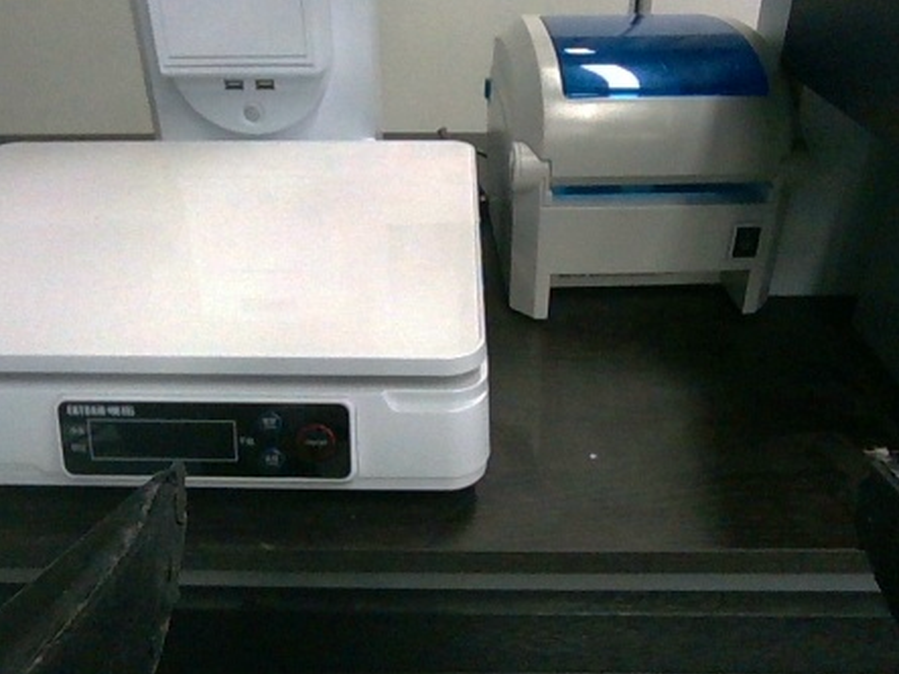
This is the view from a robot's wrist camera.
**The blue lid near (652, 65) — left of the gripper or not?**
No

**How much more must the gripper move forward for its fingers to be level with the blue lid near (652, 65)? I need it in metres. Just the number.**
0.425

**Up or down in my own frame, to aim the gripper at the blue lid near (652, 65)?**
down

